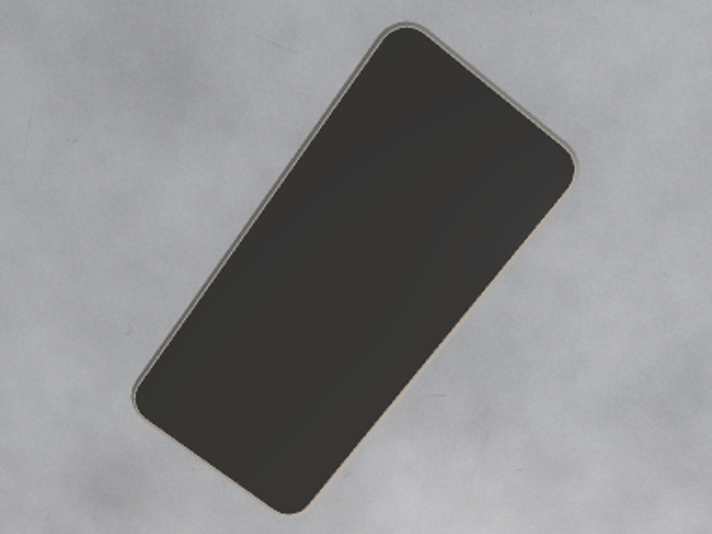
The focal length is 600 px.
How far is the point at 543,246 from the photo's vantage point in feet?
0.639

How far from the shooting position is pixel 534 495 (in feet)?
0.667

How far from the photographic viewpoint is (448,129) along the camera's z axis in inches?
7.24

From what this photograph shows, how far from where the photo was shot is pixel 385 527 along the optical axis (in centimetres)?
20.6

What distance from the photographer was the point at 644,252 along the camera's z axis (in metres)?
0.194

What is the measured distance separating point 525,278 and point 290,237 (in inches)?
3.02

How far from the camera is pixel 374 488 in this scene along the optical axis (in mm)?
205

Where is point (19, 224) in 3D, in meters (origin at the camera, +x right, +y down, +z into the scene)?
(-0.112, -0.014, 0.199)

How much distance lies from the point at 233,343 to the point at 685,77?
161 mm

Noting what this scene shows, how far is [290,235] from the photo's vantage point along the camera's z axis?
18.9cm

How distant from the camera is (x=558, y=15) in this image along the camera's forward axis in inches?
7.40

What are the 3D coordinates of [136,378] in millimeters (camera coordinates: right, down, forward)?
(-76, 39, 204)

